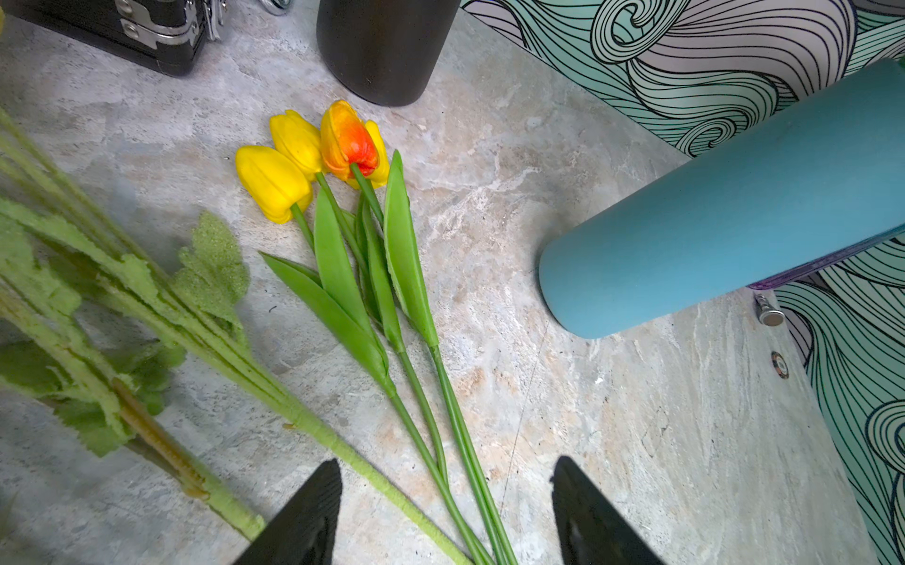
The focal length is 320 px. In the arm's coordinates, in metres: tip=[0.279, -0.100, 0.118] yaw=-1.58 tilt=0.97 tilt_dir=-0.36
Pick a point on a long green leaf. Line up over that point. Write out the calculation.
Long green leaf: at (403, 262)
Where the gripper would land: (361, 454)
Error right in the picture ≈ 0.010 m
Error up in the picture ≈ 0.107 m
Picture right, in the arm's axes = (cos(yaw), sin(yaw)) = (cos(-1.58), sin(-1.58)) = (-0.009, -1.000)
Picture up, in the arm's axes = (-sin(yaw), cos(yaw)) = (1.000, -0.009)
Move = error right * picture right + error up * picture up = 0.010 * (-0.009, -1.000) + 0.107 * (1.000, -0.009) = (0.107, -0.011) m
Target = tip + move = (0.279, -0.100) + (0.107, -0.011) = (0.386, -0.111) m
Distance to move = sqrt(0.107^2 + (-0.011)^2) = 0.108 m
Lined up to begin with (within 0.02 m)? 0.108 >= 0.02, so no
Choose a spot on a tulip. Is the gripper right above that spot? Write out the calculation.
Tulip: at (275, 181)
Where the gripper would land: (361, 454)
Error right in the picture ≈ -0.072 m
Error up in the picture ≈ 0.138 m
Picture right, in the arm's axes = (cos(yaw), sin(yaw)) = (cos(-1.58), sin(-1.58)) = (-0.009, -1.000)
Picture up, in the arm's axes = (-sin(yaw), cos(yaw)) = (1.000, -0.009)
Move = error right * picture right + error up * picture up = -0.072 * (-0.009, -1.000) + 0.138 * (1.000, -0.009) = (0.139, 0.071) m
Target = tip + move = (0.279, -0.100) + (0.139, 0.071) = (0.418, -0.029) m
Distance to move = sqrt(0.139^2 + 0.071^2) = 0.156 m
Lined up (within 0.02 m)? 0.156 >= 0.02, so no
